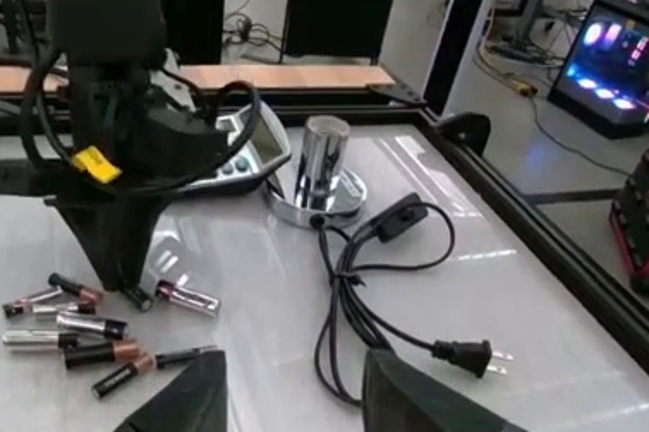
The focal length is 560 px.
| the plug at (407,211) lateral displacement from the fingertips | 12.7cm right |
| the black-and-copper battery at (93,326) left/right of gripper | left |
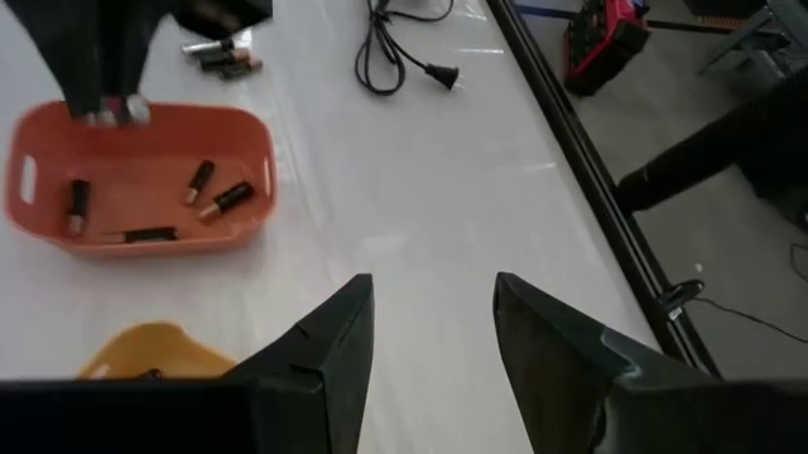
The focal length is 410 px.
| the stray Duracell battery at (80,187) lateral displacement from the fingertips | 24.3cm left |
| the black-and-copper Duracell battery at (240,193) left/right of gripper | left |
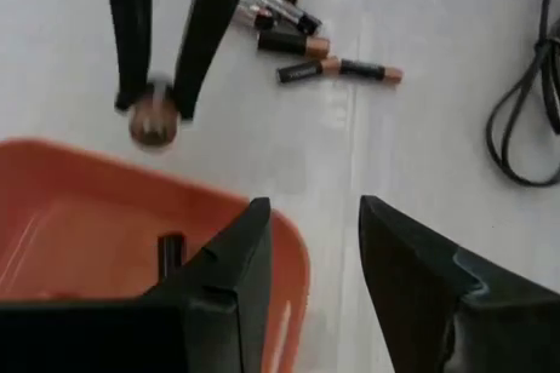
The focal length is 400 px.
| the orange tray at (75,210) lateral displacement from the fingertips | 11.8cm left |
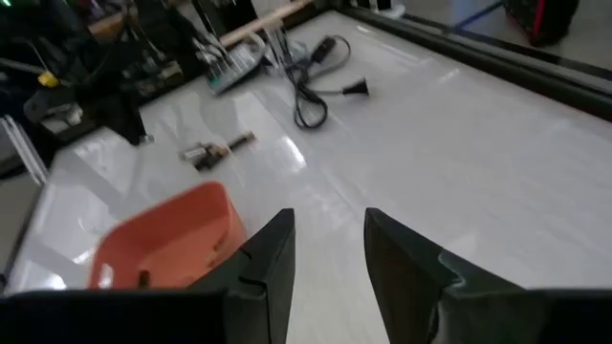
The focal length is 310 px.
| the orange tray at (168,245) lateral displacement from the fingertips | 17.2cm left |
